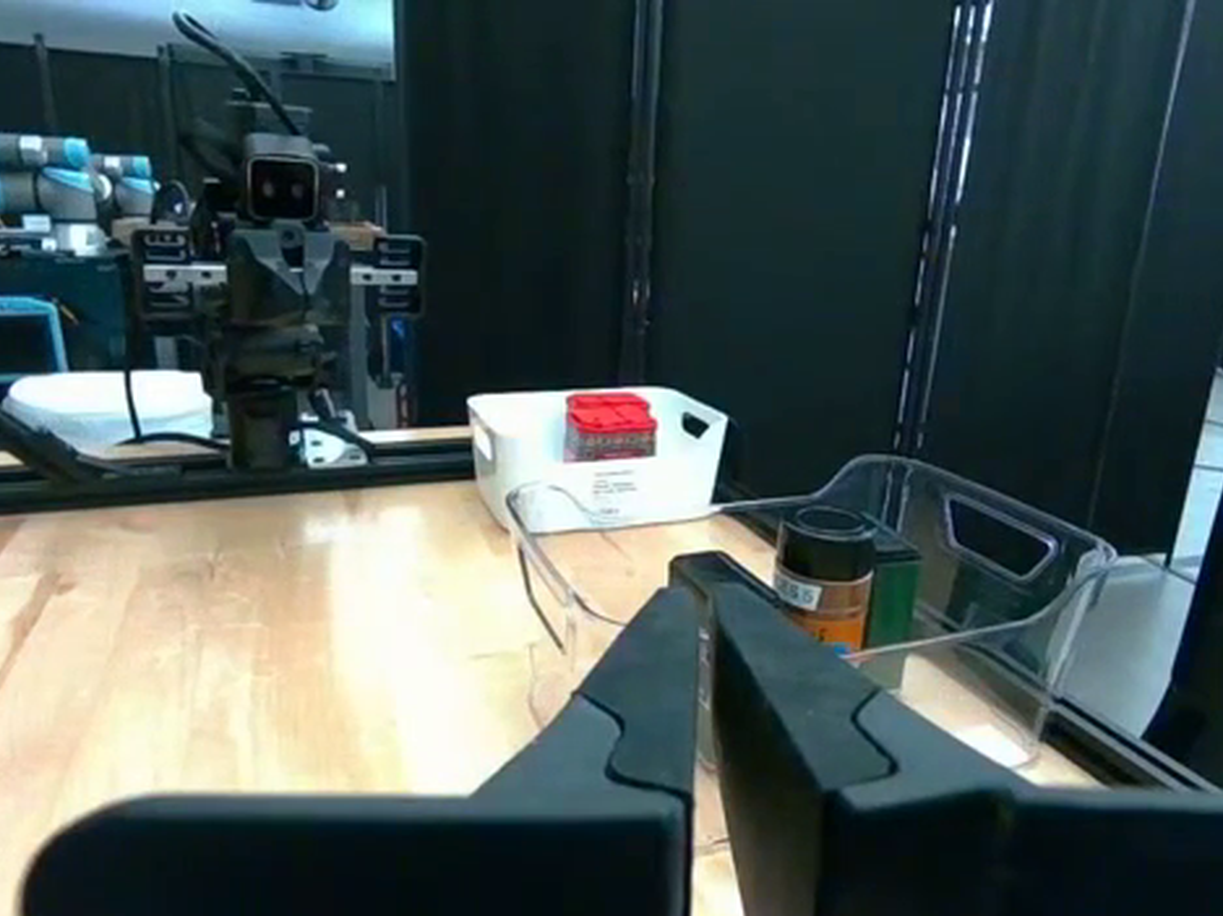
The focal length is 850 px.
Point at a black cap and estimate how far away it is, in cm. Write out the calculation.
Pixel: (827, 549)
Edge pixels: (778, 544), (872, 544)
Apparent size = 872 - 778 = 94 px
Physical size ≈ 4.1 cm
Depth = focal length · physical size / apparent size = 850 · 4.1 / 94 = 37.1 cm
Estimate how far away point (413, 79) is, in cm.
148.5
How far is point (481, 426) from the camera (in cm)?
67.4
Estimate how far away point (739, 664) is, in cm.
8.1
